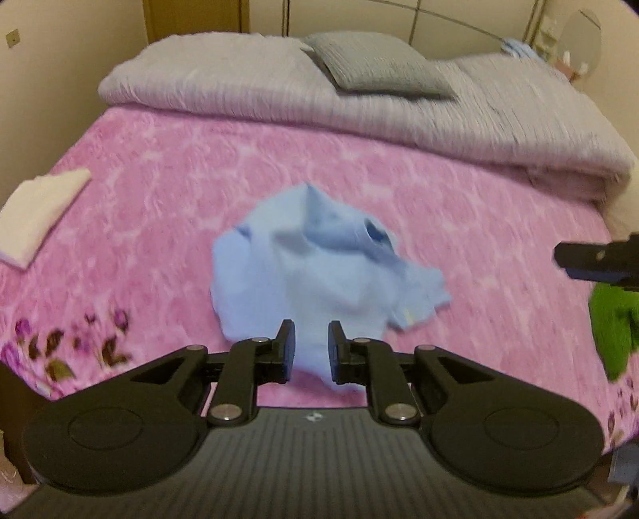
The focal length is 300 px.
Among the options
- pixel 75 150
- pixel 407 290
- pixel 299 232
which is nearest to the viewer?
pixel 299 232

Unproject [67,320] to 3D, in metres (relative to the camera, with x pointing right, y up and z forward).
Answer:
(-0.463, -0.117, 0.415)

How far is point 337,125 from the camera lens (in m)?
0.775

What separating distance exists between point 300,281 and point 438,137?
615 millimetres

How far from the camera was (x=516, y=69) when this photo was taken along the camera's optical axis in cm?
89.9

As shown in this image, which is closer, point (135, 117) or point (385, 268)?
point (385, 268)

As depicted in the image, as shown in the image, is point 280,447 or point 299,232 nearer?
point 280,447

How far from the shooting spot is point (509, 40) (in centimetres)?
119.3

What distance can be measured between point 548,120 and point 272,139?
0.889 meters

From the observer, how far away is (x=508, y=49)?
1190 mm

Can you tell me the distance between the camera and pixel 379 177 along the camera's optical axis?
0.713 metres

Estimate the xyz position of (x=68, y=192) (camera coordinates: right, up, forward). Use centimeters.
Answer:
(-60.3, 16.1, 54.3)

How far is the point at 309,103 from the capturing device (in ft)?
2.428

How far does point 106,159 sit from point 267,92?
19.40 inches

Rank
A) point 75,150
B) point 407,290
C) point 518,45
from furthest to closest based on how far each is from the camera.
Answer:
1. point 518,45
2. point 75,150
3. point 407,290

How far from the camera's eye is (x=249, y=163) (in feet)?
2.303

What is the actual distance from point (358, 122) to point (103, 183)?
0.692 meters

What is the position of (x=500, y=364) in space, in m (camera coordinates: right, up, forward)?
(0.353, -0.201, 0.464)

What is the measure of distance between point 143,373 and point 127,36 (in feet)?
7.228

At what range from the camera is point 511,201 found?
72.3 cm

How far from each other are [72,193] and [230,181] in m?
0.420

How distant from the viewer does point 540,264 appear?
0.612 metres
